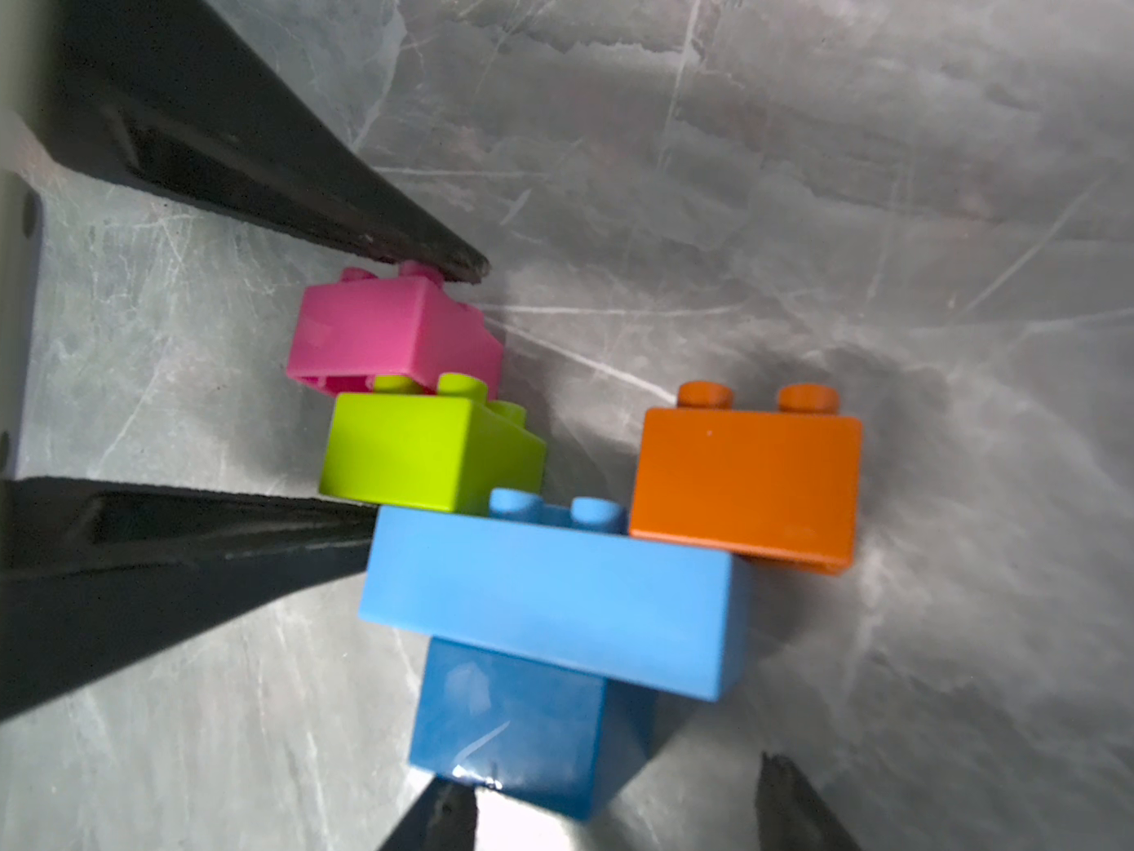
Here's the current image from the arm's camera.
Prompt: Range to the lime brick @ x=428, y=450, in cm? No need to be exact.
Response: 9cm

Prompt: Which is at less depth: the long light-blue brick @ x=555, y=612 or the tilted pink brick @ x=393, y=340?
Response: the long light-blue brick

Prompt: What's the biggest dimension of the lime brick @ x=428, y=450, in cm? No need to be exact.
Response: 4cm

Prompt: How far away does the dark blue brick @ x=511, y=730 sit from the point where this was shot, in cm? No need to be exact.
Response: 8cm

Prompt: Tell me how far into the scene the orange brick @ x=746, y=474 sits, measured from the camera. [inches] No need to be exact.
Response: 3in

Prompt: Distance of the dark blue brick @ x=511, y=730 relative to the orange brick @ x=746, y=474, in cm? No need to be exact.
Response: 5cm

